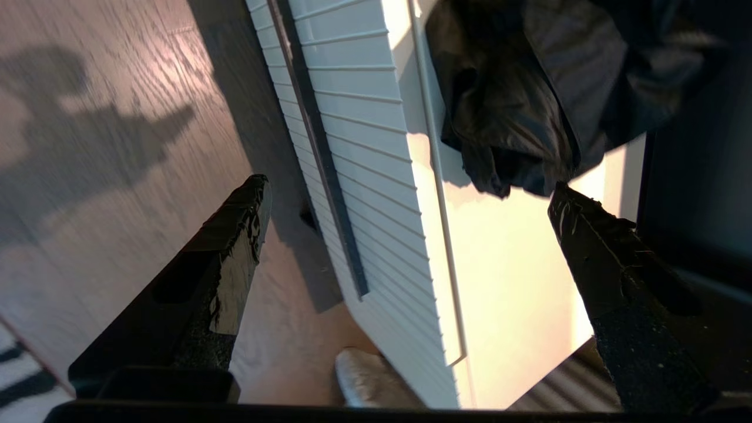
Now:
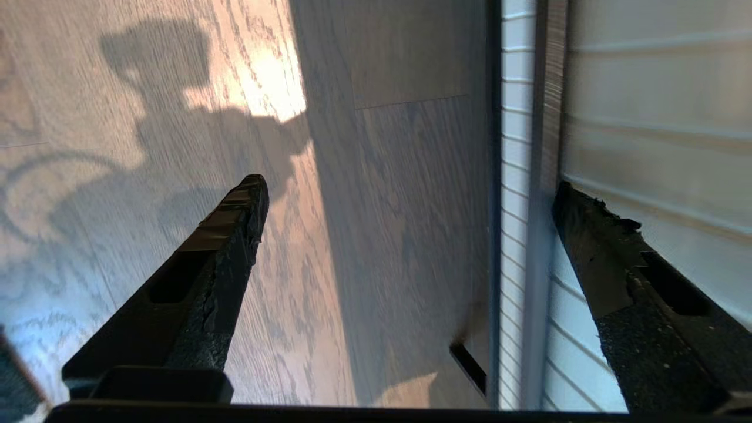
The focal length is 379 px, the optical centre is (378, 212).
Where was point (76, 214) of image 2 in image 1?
out of view
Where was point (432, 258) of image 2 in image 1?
[263, 144]
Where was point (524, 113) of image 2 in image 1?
[253, 9]
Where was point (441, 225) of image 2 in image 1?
[263, 118]
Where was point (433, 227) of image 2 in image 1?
[257, 119]
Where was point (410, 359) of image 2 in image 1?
[270, 226]
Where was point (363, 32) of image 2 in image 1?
out of view
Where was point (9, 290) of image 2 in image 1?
out of view
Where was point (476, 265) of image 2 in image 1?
hidden
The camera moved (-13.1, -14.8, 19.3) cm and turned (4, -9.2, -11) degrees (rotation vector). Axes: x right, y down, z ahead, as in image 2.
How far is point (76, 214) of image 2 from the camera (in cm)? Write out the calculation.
In image 1: out of view, so can't triangulate
Estimated depth ≈ 32.5 cm
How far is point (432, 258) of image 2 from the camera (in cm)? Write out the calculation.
In image 1: (263, 144)
Lens distortion: small
With the camera's turn undone = (263, 144) rotated by (-4, 9.2, 11) degrees = (339, 159)
Shift in y = 159 - 258 = -99 px
Pixels from centre = 159 - 212 = -53 px
Depth = (focal length · move down - pixels from centre · move ahead) / shift = (379 · (-14.8) - (-53) · 19.3) / (-99) = (-5609.2 - (-1022.9)) / (-99) = -4586.3 / (-99) = 46.3 cm
